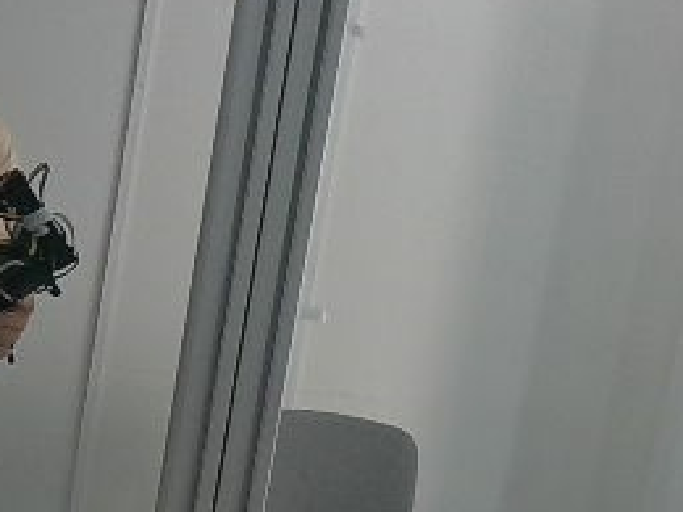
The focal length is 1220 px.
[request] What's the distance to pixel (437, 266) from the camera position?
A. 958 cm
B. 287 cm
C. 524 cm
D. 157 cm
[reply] B.
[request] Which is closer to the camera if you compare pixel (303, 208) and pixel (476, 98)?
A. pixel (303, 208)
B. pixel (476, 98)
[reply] A.
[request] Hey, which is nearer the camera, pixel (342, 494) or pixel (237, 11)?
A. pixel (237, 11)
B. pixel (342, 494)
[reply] A.
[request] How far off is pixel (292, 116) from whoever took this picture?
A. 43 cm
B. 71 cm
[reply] B.
